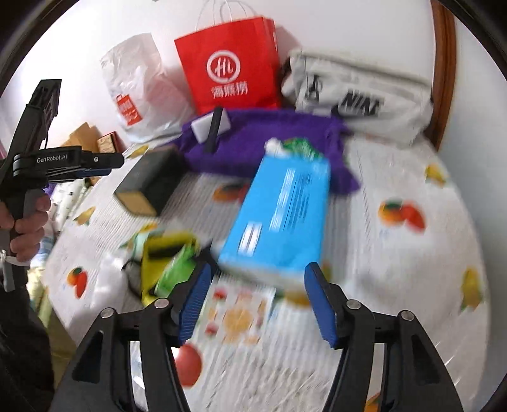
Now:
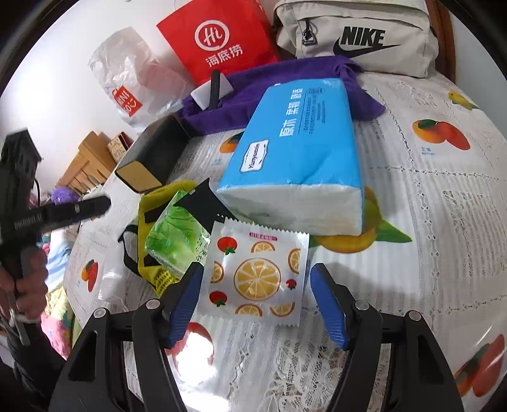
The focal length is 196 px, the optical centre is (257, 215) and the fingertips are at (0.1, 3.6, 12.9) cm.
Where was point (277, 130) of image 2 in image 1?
[269, 218]
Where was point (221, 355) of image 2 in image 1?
[207, 369]
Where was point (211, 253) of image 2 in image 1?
[209, 299]
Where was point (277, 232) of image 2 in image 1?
[253, 287]
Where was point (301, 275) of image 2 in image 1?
[265, 320]
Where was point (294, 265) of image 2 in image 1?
[262, 313]
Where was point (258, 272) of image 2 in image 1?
[240, 316]
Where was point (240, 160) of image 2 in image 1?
[239, 237]
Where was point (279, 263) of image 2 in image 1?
[255, 312]
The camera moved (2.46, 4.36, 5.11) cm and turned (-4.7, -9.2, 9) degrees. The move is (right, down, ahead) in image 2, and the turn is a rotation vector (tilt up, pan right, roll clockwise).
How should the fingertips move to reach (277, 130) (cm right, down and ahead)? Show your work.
In image 1: (269, 218)
Lens distortion: too large to triangulate
Depth ≈ 12.5 cm
Right of the camera ≈ 1.4 cm
Down from the camera ≈ -5.8 cm
From the fingertips = (right, down, depth) − fingertips = (1.4, -5.8, 12.5) − (0.1, 3.6, 12.9) = (1.3, -9.4, -0.4) cm
Would the fingertips close on that exact spot? no
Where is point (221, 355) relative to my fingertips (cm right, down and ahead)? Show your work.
In image 1: (207, 369)
Lens distortion: noticeable, but triangulation still works here
Without the rotation = (207, 369) rotated by (4.7, 9.2, -9) degrees = (263, 345)
Parallax in x = 263 − 221 = 42 px
Pixels from centre = 263 − 257 = 6 px
Depth = (focal length × move right − pixels from centre × move ahead) ÷ parallax = (196 × 2.46 − 6 × 5.11) ÷ 42 = (482.16 − 30.66) ÷ 42 = 451.5 ÷ 42 = 10.8 cm
Right of the camera ≈ -2.5 cm
Down from the camera ≈ 9.7 cm
From the fingertips = (right, down, depth) − fingertips = (-2.5, 9.7, 10.8) − (0.1, 3.6, 12.9) = (-2.6, 6.1, -2.1) cm
Would the fingertips close on that exact spot? no
